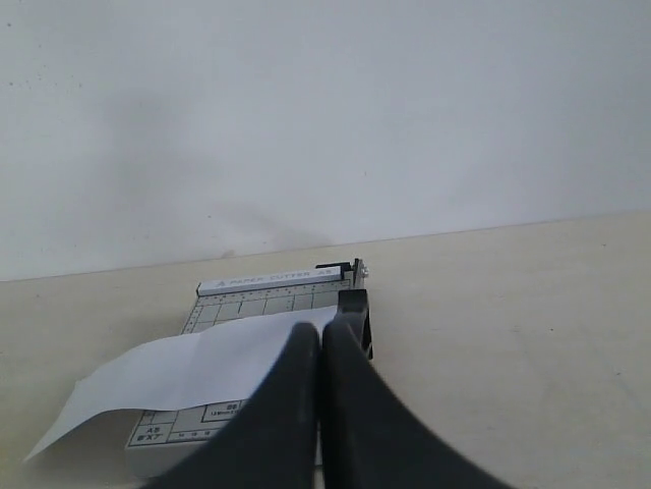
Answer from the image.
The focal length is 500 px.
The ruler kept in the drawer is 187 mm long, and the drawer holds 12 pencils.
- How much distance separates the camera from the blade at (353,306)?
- around 0.333 meters
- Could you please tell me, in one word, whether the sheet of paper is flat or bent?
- Bent
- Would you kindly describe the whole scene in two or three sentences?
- A paper cutter with a grid-marked base sits on a light beige tabletop, with a white sheet of paper lying across it and curving down over its left side. A plain pale wall fills the background. The dark fingers of a gripper reach up from the bottom of the view.
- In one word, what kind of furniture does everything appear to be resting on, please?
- Table
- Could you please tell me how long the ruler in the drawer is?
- The ruler in the drawer is 187 mm long.
